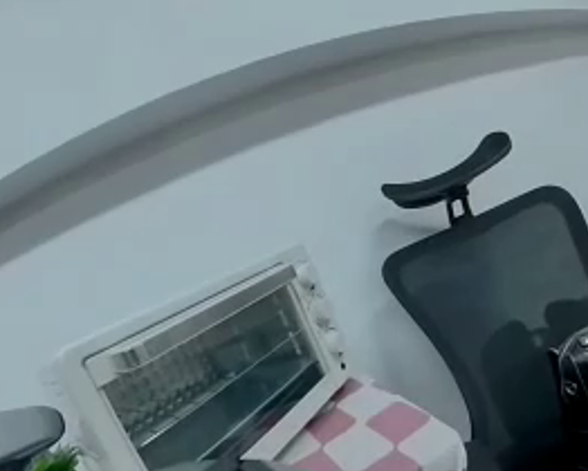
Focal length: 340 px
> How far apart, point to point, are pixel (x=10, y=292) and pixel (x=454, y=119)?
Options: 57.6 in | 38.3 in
57.6 in
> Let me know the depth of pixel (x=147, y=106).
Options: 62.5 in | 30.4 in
30.4 in
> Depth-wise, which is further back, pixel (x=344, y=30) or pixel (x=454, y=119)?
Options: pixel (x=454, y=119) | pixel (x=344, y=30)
pixel (x=454, y=119)
